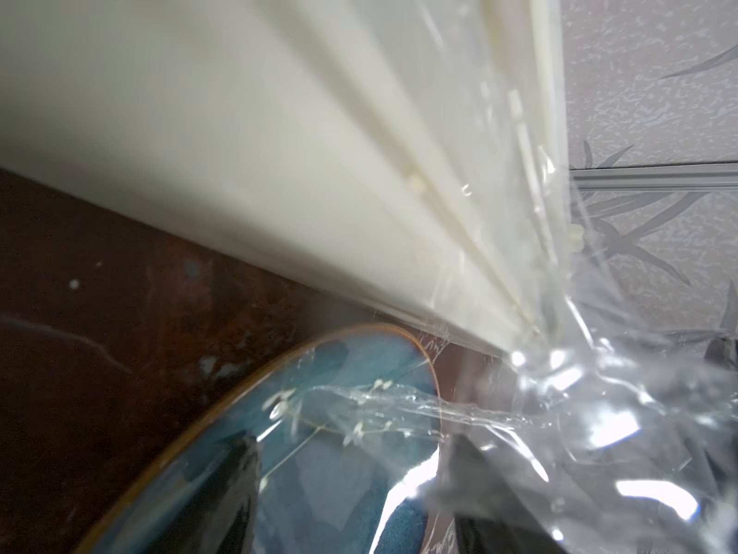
[request] Estimate how far from the lens the spot at pixel (227, 354) is.
a) 209 mm
b) 104 mm
[reply] b
[request] how far between the spot at pixel (658, 83) and the spot at pixel (227, 354)
a) 1260 mm
b) 613 mm
[reply] b
[request] the depth at the spot at pixel (117, 504)?
a) 50 mm
b) 134 mm
c) 217 mm
d) 82 mm
[reply] d
[request] Out of the spot at pixel (658, 83) and the spot at pixel (85, 308), which is closer in?
a) the spot at pixel (85, 308)
b) the spot at pixel (658, 83)
[reply] a
[request] Using depth, how far is the spot at pixel (85, 308) from the spot at pixel (588, 225)?
a) 431 mm
b) 805 mm
[reply] b
